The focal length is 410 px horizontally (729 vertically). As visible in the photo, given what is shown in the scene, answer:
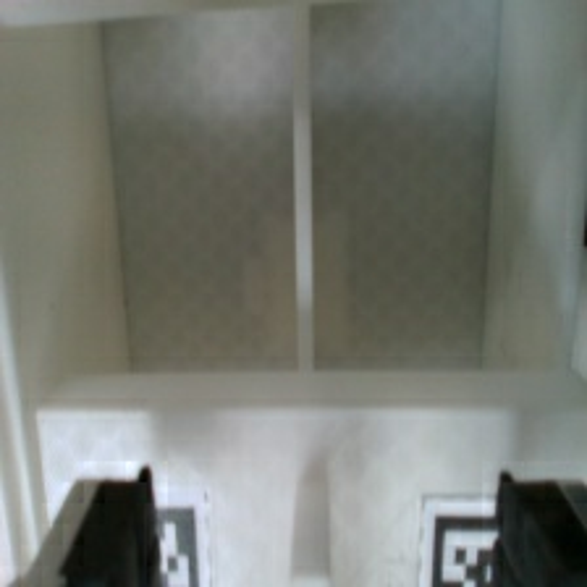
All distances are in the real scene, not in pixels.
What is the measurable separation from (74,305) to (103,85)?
4.1 centimetres

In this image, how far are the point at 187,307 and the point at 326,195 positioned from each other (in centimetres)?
5.3

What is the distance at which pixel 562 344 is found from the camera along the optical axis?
102 millimetres

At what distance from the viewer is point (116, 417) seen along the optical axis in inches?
3.65

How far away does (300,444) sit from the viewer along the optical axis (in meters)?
0.091

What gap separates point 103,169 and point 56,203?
0.94 inches

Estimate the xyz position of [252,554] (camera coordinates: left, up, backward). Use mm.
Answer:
(10, -35, -96)

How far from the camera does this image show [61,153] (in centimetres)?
11.1

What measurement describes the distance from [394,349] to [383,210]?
28 millimetres

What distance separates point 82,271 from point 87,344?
0.012m

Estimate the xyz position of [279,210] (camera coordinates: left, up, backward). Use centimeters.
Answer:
(0.6, 1.5, -13.7)

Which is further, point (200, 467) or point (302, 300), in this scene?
point (302, 300)

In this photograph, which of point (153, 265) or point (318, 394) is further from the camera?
point (153, 265)

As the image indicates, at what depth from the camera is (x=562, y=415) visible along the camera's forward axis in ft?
0.284

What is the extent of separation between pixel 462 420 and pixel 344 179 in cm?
6.3

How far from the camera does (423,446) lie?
0.292 ft

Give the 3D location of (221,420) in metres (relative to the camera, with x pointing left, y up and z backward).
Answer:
(0.017, -0.016, -0.091)

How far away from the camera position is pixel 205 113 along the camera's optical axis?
0.132 m

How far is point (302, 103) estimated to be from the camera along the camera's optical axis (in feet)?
0.430

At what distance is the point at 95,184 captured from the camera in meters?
0.126

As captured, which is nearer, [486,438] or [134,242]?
[486,438]
